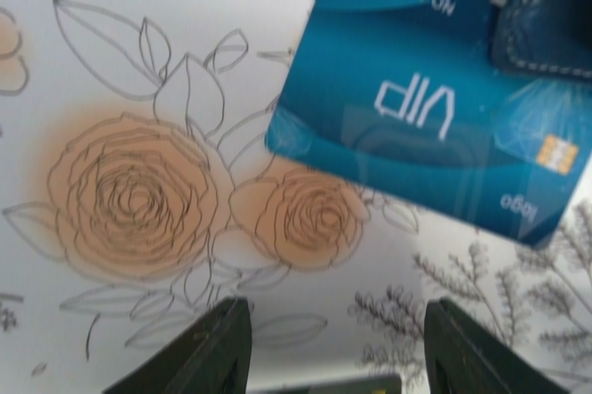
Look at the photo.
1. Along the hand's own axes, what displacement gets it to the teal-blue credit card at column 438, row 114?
right by 2.5 cm, up by 4.5 cm, forward by 2.4 cm
